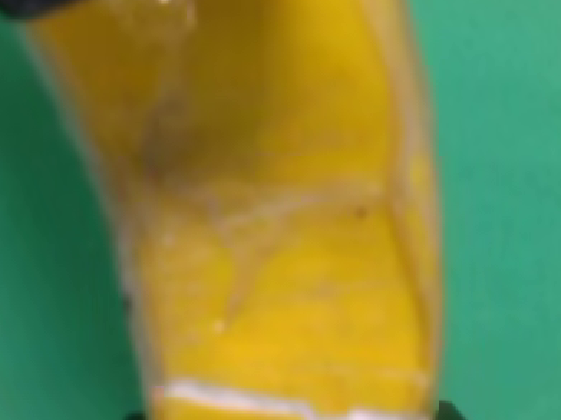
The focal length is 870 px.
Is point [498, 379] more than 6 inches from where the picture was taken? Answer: Yep
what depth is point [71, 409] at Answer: ~11.8 inches
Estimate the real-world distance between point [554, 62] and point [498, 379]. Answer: ~4.3 inches
